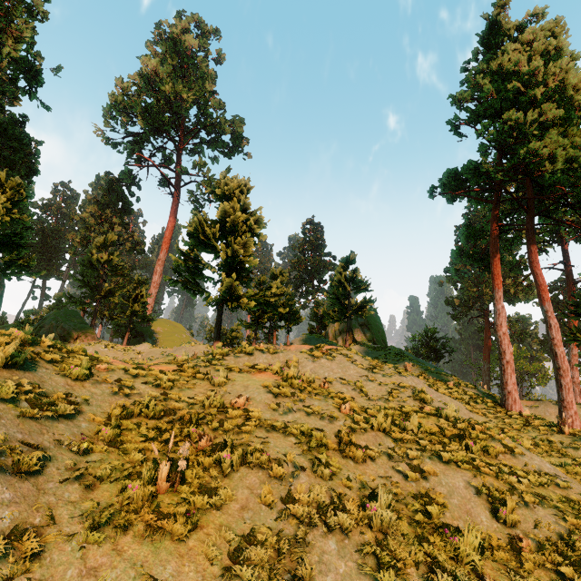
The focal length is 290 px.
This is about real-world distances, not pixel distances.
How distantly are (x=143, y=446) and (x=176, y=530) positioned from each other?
200 cm

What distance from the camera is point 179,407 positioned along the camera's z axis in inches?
271

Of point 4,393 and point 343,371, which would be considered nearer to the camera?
point 4,393

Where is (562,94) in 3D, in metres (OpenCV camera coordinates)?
(13.54, -9.74, 14.47)

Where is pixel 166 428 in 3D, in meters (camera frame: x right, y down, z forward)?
(-2.63, 2.92, 6.17)

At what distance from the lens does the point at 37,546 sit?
3.09 m

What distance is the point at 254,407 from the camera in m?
7.40

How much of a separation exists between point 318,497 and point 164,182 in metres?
56.8

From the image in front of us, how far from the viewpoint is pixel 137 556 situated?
11.1 feet

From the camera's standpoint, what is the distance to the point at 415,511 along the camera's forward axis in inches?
212

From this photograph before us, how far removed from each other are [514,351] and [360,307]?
53792mm

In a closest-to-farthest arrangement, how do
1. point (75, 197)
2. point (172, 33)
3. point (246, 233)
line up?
point (246, 233)
point (172, 33)
point (75, 197)

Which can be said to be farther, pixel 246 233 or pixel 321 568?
pixel 246 233

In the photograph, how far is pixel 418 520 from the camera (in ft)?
16.5

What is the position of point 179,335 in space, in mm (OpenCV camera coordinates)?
(-15923, 6434, 41594)

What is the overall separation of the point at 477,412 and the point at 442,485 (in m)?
8.53

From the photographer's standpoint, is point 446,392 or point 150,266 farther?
point 150,266

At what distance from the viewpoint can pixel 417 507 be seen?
5316 millimetres

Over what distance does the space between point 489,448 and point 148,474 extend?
28.5 feet

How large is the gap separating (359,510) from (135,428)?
4.50m

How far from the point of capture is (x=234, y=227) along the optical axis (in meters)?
15.4

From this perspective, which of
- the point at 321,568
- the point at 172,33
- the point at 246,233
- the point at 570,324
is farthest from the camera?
the point at 172,33

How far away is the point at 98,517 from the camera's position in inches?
145
